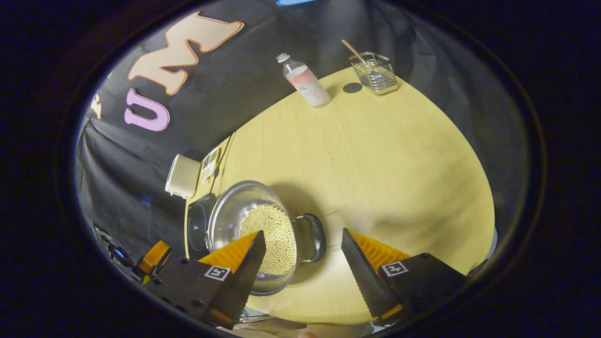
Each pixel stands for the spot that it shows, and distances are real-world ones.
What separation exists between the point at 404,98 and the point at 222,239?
566mm

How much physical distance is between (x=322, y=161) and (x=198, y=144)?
0.65 meters

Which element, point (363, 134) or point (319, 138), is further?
point (319, 138)

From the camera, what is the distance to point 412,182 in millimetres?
182

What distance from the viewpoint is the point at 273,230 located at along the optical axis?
286 mm

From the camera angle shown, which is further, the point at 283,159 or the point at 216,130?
the point at 216,130

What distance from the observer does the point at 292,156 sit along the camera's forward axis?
350mm

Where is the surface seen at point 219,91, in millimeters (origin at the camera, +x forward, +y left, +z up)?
(384, 276, 313)

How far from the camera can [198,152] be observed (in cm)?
66.8

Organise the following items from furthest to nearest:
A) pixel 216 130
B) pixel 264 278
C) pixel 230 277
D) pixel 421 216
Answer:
pixel 216 130 > pixel 264 278 > pixel 421 216 > pixel 230 277

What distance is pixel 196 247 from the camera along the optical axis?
37.5 cm

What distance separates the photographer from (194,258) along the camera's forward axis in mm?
370

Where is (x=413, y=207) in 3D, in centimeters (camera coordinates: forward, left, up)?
(16.8, -16.3, -5.7)

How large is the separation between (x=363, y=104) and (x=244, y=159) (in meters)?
0.40

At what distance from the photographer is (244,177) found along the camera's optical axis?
1.418 feet

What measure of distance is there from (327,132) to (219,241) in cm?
39.4

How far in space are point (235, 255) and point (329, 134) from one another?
11.71 inches

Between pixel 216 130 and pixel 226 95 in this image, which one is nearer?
pixel 226 95

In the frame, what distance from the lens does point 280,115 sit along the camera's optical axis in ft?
1.51

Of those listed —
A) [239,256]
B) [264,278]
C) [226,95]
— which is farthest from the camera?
[226,95]

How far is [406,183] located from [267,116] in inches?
19.24

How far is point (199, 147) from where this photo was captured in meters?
0.64

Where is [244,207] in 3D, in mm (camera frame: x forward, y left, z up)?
(330, 133, -94)
